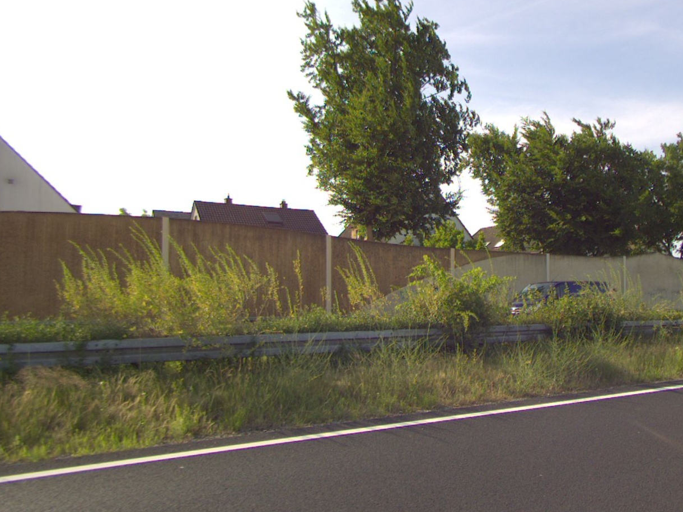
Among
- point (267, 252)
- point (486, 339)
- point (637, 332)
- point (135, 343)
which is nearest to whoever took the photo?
point (135, 343)

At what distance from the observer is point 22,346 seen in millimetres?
6885

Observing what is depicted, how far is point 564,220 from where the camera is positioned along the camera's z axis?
31726 mm

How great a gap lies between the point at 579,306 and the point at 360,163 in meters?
17.0

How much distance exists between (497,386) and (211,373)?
12.8ft

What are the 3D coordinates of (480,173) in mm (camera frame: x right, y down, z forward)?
(10144, -5764, 39536)

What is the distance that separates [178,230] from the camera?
19.7 m

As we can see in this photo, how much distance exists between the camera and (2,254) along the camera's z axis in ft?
57.9

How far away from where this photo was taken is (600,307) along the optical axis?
1116cm

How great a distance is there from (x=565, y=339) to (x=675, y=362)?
1.92 m

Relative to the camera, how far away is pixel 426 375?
299 inches

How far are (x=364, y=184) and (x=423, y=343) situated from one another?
18.4 meters

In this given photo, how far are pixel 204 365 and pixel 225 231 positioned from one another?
517 inches

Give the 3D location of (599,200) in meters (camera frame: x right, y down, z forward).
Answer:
(15.01, -3.15, 30.76)

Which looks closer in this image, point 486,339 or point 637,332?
point 486,339

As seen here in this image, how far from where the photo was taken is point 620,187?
35.3 m

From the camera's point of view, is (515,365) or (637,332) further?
(637,332)

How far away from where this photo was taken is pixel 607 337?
1030 centimetres

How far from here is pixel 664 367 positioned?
883 cm

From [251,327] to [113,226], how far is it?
1255 centimetres

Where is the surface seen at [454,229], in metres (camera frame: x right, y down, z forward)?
(9.59, -2.17, 45.77)

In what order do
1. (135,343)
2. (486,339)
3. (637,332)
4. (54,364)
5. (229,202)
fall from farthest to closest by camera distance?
(229,202) > (637,332) > (486,339) > (135,343) > (54,364)

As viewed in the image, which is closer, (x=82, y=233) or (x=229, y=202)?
(x=82, y=233)
